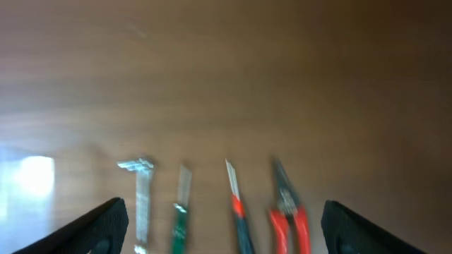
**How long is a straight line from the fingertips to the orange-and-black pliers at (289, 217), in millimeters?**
From the fingertips, the distance to the orange-and-black pliers at (289, 217) comes to 262 mm.

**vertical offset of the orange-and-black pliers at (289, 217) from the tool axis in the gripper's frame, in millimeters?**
For the arm to point straight at the orange-and-black pliers at (289, 217), its up/down shift in the gripper's own frame is 179 mm down.

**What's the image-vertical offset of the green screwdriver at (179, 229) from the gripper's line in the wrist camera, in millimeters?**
The up/down move of the end effector in its own frame that lines it up with the green screwdriver at (179, 229) is 191 mm down.

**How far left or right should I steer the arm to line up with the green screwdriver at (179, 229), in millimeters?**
The TCP must translate sideways to align with the green screwdriver at (179, 229), by 62 mm left.

